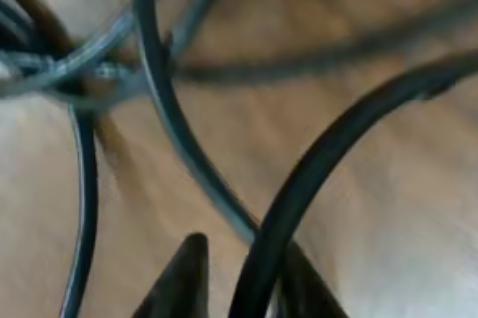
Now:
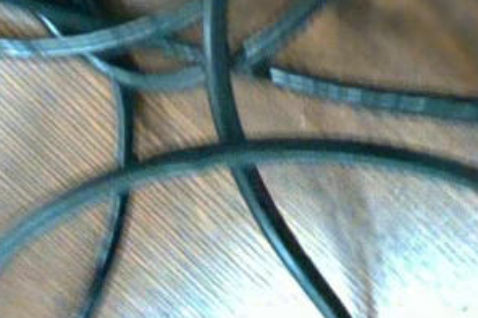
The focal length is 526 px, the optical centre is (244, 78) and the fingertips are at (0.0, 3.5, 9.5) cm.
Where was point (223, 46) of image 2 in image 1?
[155, 40]
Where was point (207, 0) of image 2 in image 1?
[134, 6]
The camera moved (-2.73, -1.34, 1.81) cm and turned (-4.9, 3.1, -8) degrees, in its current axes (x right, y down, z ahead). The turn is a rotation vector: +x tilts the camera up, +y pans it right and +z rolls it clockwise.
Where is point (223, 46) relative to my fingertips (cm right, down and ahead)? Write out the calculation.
In image 1: (155, 40)
Lens distortion: small
Corrected for the turn = (155, 40) rotated by (4.9, -3.1, 8) degrees = (134, -20)
Disparity in x = 134 − 223 = -89 px
Pixels from centre = 134 − 244 = -110 px
Depth = (focal length × move right − pixels from centre × move ahead) / disparity = (526 × (-2.73) − (-110) × 1.81) / (-89) = (-1435.98 − (-199.1)) / (-89) = -1236.88 / (-89) = 13.9 cm
Right of the camera = (x − centre x) × depth / focal length = (223 − 244) × 13.9 / 526 = -0.6 cm
Down from the camera = (y − centre y) × depth / focal length = (46 − 78) × 13.9 / 526 = -0.8 cm
Offset = (right, down, depth) − fingertips = (-0.6, -0.8, 13.9) − (0.0, 3.5, 9.5) = (-0.6, -4.3, 4.4) cm
Between the fingers? no
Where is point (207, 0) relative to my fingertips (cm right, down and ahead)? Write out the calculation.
In image 1: (134, 6)
Lens distortion: small
Corrected for the turn = (134, 6) rotated by (4.9, -3.1, 8) degrees = (117, -59)
Disparity in x = 117 − 207 = -90 px
Pixels from centre = 117 − 244 = -127 px
Depth = (focal length × move right − pixels from centre × move ahead) / disparity = (526 × (-2.73) − (-127) × 1.81) / (-90) = (-1435.98 − (-229.87)) / (-90) = -1206.11 / (-90) = 13.4 cm
Right of the camera = (x − centre x) × depth / focal length = (207 − 244) × 13.4 / 526 = -0.9 cm
Down from the camera = (y − centre y) × depth / focal length = (0 − 78) × 13.4 / 526 = -2.0 cm
Offset = (right, down, depth) − fingertips = (-0.9, -2.0, 13.4) − (0.0, 3.5, 9.5) = (-0.9, -5.5, 3.9) cm
Between the fingers? no
